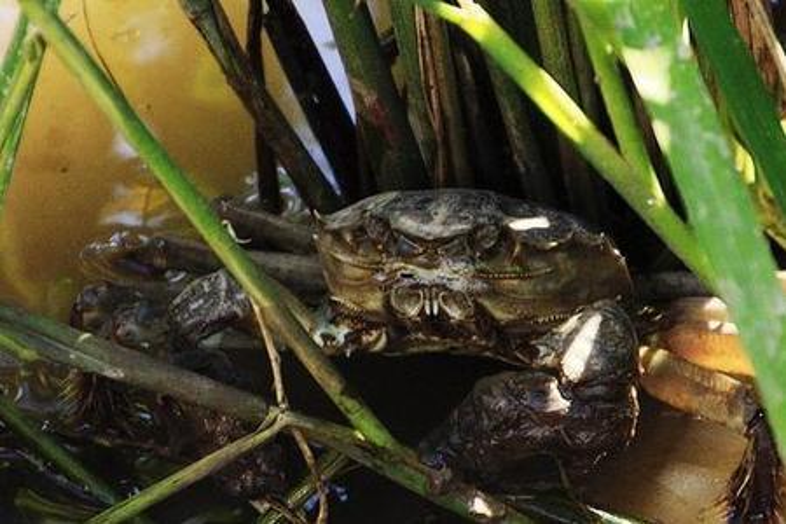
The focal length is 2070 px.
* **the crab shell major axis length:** 63 mm
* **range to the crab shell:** 421 mm
